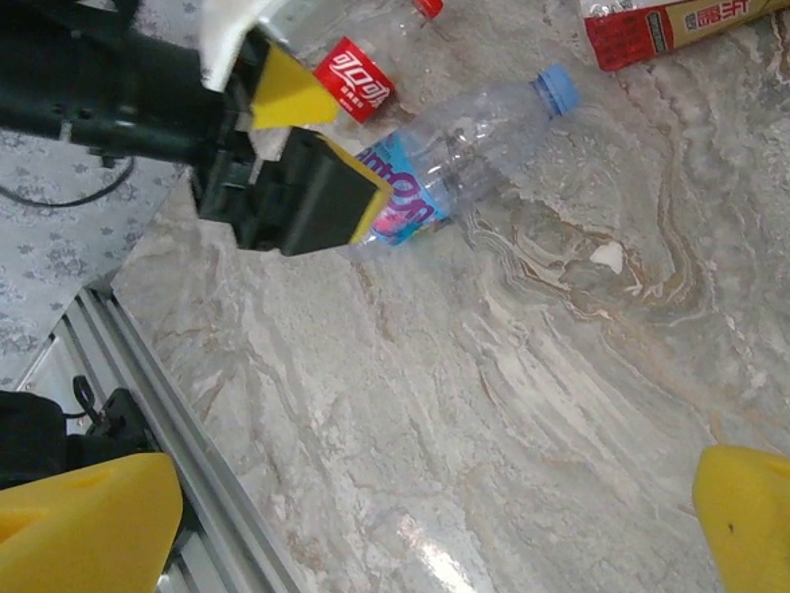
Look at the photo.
Q: Is the claim 'the snack box at column 672, row 8 is not on the right side of the photo' correct?
A: No
Q: To slip past the snack box at column 672, row 8 without contact, should the gripper travel along the left or right part of the frame?
A: Left
